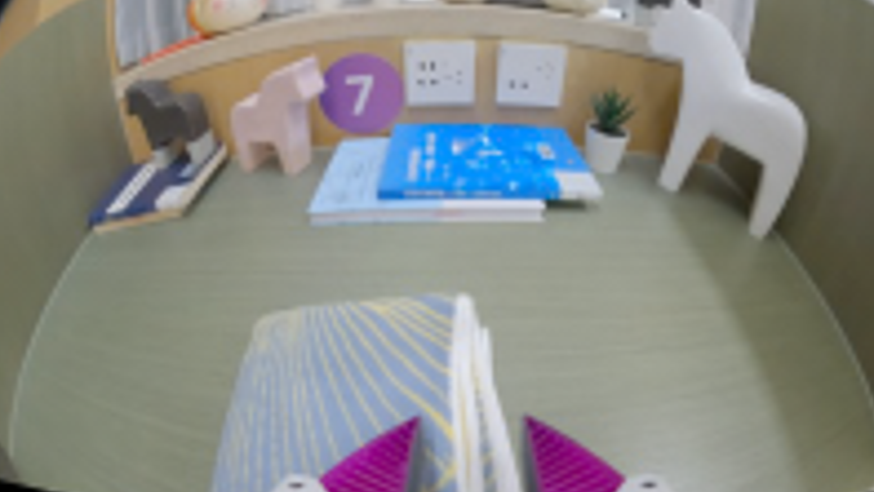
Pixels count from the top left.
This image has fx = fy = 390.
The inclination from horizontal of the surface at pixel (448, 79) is 89°.
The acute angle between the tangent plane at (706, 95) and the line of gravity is 0°.
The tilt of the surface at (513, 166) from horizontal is 2°.
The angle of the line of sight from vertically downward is 50°.
